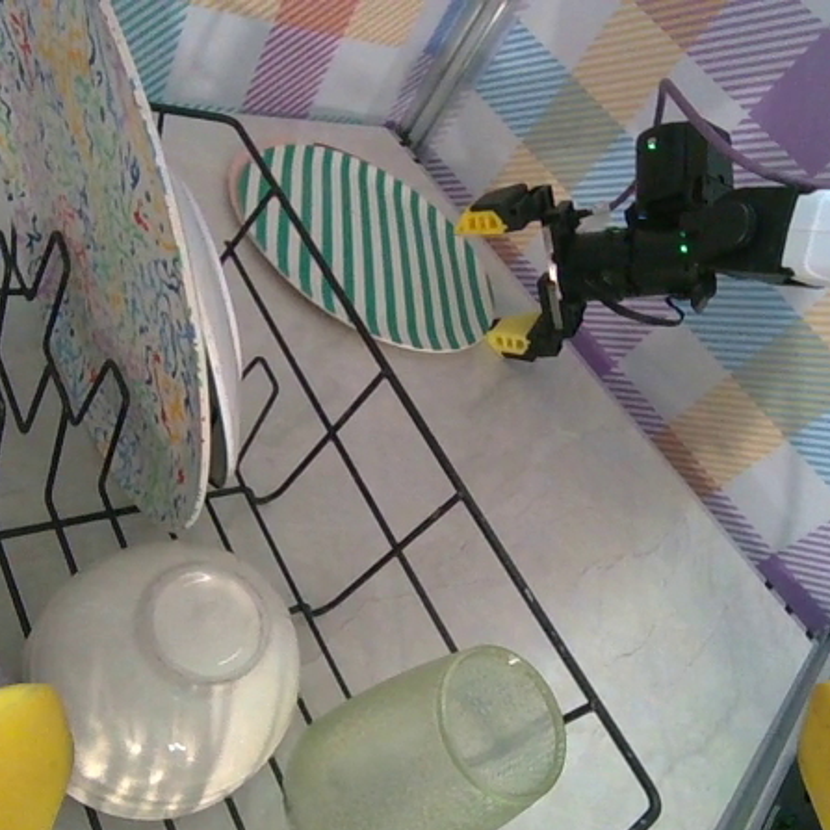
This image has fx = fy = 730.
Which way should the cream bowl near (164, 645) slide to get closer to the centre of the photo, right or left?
right
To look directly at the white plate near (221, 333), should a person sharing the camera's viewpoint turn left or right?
left
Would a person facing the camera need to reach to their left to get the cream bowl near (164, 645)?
no
